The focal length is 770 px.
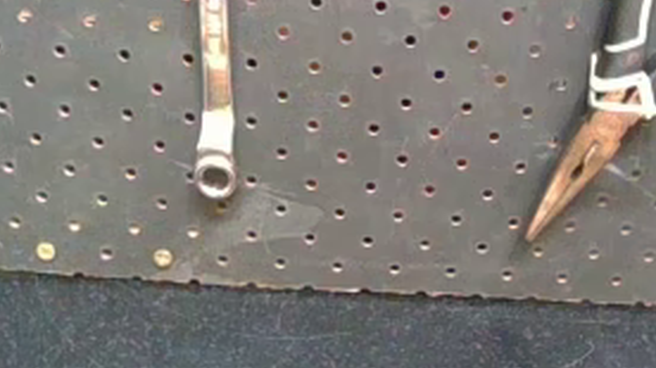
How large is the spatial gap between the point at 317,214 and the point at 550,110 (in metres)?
0.113

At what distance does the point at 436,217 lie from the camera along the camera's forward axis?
1.131 ft

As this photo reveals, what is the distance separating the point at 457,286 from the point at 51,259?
18.6 cm

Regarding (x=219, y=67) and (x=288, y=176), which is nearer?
(x=219, y=67)

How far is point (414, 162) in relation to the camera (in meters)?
0.337

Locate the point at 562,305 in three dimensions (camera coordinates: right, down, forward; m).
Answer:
(0.111, 0.057, 0.354)

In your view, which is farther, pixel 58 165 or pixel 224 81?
pixel 58 165

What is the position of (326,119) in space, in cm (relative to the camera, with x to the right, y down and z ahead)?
(0.1, -2.7, 33.3)

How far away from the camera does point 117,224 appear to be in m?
0.357

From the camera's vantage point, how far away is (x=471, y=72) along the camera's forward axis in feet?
1.051

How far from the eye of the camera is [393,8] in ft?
1.030

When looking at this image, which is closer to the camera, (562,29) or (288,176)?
(562,29)

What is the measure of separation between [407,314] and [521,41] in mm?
131

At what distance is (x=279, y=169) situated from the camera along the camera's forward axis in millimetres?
342

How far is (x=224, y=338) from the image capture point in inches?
13.16

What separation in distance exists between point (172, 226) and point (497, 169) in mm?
148

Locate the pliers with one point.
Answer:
(633,5)

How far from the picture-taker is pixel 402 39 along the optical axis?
318mm
